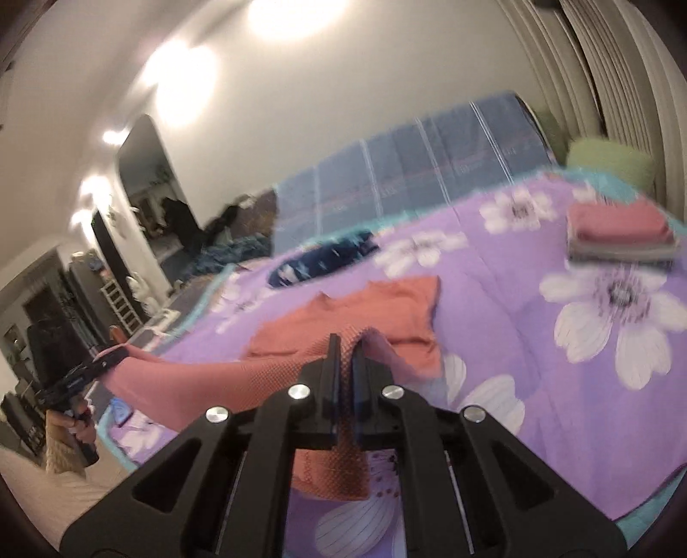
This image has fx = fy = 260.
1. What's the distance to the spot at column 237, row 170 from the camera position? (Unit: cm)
174.3 centimeters
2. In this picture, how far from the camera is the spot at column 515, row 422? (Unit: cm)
18.4 centimeters
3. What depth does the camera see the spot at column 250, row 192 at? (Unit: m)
1.790 meters
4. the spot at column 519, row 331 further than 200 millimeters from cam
Yes
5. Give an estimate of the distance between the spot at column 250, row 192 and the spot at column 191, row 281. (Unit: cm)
82.4 centimeters
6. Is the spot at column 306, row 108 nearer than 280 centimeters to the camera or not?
Yes
